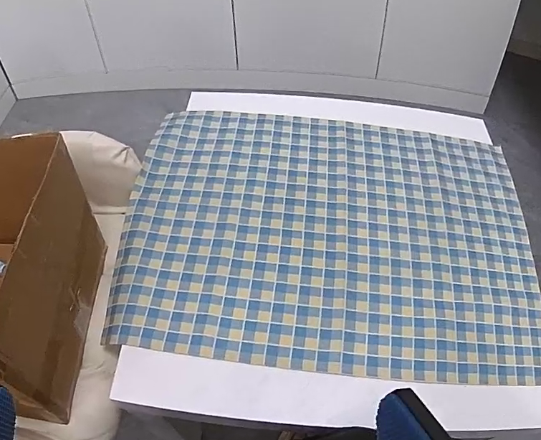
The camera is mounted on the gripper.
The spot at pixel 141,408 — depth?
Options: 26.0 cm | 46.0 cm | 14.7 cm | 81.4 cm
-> 46.0 cm
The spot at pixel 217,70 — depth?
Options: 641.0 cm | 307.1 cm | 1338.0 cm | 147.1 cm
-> 147.1 cm
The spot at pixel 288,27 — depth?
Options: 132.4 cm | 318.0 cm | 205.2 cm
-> 132.4 cm
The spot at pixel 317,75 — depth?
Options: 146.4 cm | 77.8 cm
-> 146.4 cm
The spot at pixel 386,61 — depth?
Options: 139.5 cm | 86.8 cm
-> 139.5 cm
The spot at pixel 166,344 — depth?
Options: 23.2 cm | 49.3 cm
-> 49.3 cm
